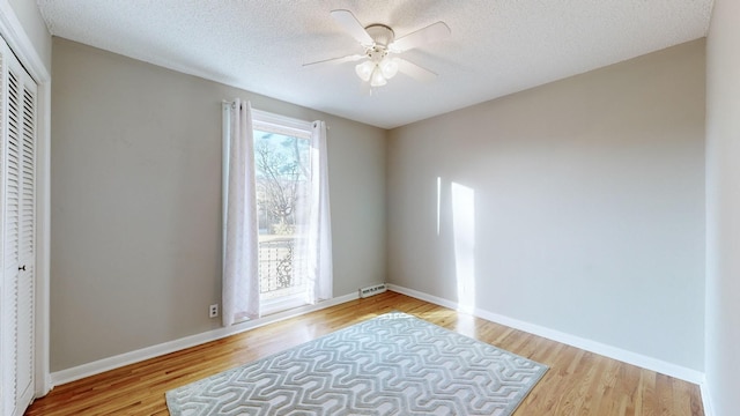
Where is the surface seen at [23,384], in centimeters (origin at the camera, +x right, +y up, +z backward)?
(-207, -105, -180)

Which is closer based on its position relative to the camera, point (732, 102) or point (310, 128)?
point (732, 102)

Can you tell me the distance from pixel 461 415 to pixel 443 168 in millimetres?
2690

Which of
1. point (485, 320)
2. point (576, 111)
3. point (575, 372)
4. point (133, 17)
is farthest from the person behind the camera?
point (485, 320)

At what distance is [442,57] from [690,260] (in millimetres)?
2359

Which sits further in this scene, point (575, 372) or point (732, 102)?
point (575, 372)

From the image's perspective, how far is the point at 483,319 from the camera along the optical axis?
11.0 feet

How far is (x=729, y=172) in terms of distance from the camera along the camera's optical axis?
139 centimetres

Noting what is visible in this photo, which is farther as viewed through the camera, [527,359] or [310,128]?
[310,128]

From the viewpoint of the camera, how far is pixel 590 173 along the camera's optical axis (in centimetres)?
263

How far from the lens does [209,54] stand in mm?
2365

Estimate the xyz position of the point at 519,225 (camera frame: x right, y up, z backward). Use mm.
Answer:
(1534, -184, -3090)

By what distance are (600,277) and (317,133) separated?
10.4 ft

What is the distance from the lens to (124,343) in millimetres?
2400

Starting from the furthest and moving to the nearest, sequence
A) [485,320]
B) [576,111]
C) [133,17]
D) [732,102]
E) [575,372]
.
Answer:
1. [485,320]
2. [576,111]
3. [575,372]
4. [133,17]
5. [732,102]

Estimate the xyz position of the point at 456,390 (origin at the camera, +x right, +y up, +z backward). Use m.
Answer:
(0.59, -1.25, -2.07)

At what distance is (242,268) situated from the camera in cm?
291

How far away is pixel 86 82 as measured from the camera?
2.24 meters

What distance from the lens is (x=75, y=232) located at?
7.25ft

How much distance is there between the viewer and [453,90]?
307cm

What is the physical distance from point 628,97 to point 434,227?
2.27m

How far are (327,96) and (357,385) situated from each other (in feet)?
8.89

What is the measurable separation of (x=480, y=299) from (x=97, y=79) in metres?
4.06
